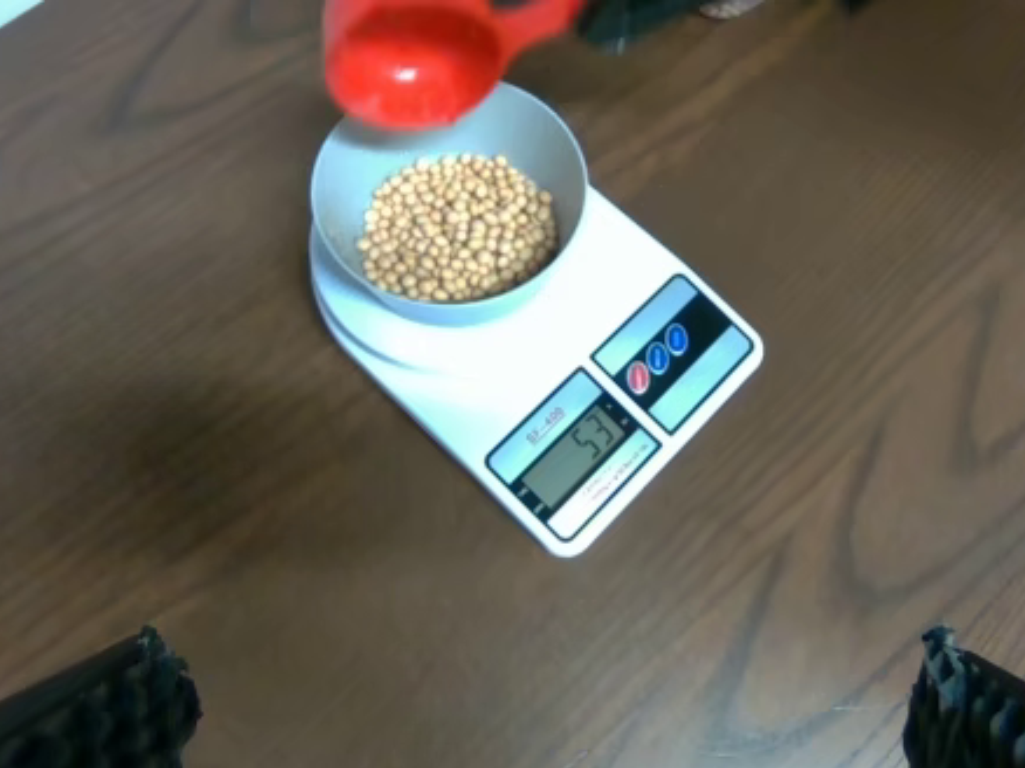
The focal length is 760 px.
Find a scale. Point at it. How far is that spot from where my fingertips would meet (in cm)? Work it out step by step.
Where the fingertips would meet: pixel (549, 690), depth ≈ 9.5 cm
Scale: pixel (562, 394), depth ≈ 36.6 cm
Ahead = object depth - fingertip depth = 36.6 - 9.5 = 27.1 cm
Right of the fingertips ≈ 0.4 cm
Down from the fingertips ≈ -4.7 cm
Straight-line distance = sqrt(ahead^2 + right^2 + down^2) = sqrt(27.1^2 + 0.4^2 + (-4.7)^2) = 27.5 cm
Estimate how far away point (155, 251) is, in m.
0.41
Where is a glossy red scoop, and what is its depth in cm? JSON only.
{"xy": [422, 55], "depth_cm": 27.2}
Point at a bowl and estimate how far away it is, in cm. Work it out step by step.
Pixel: (516, 129)
Edges: (321, 241), (586, 182)
Span in the image = sqrt((586 - 321)^2 + (241 - 182)^2) = 271 px
True span ≈ 11.8 cm
Depth = focal length * true span / span in the image = 760 * 11.8 / 271 = 33.1 cm
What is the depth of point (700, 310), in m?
0.39
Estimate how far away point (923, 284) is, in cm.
41.9
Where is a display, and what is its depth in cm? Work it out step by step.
Pixel: (593, 436)
Edges: (536, 494), (613, 417)
Span in the image = sqrt((613 - 536)^2 + (494 - 417)^2) = 109 px
True span ≈ 5.2 cm
Depth = focal length * true span / span in the image = 760 * 5.2 / 109 = 36.3 cm
